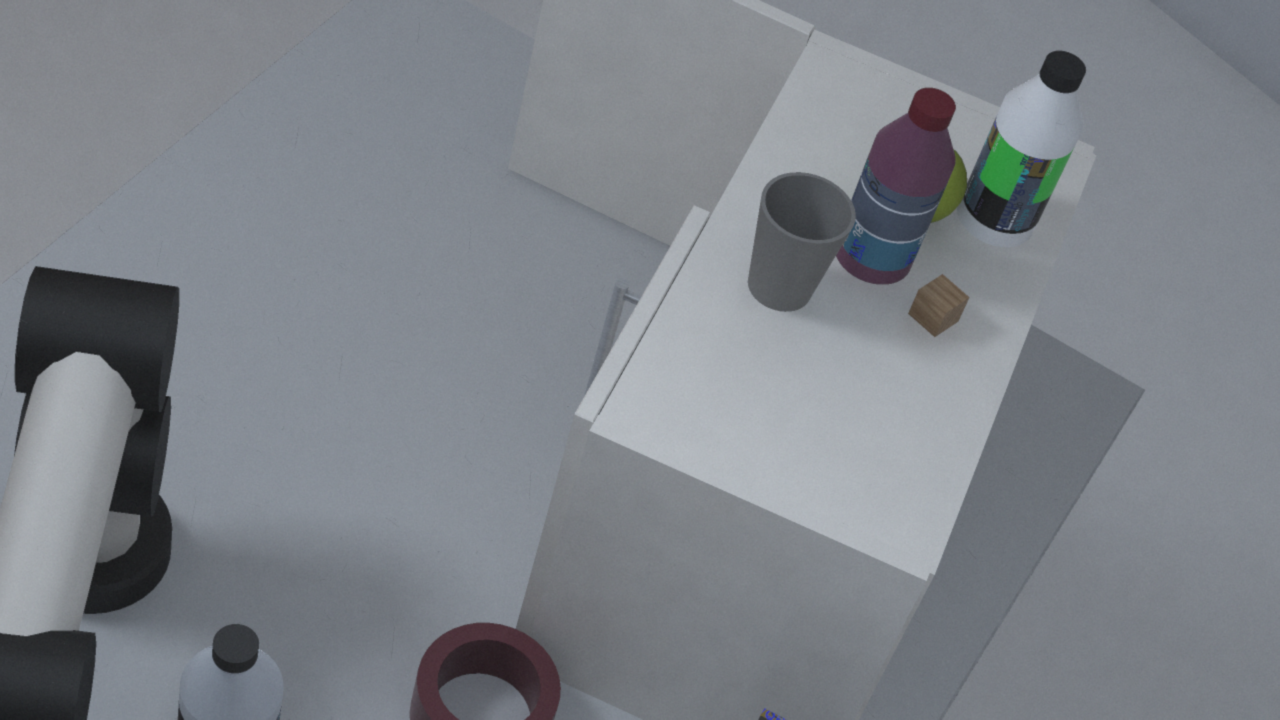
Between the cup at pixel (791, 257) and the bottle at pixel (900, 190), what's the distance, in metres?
0.09 metres
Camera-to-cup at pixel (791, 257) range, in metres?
1.49 metres
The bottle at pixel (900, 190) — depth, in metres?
1.51 metres
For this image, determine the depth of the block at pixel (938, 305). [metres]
1.54 metres
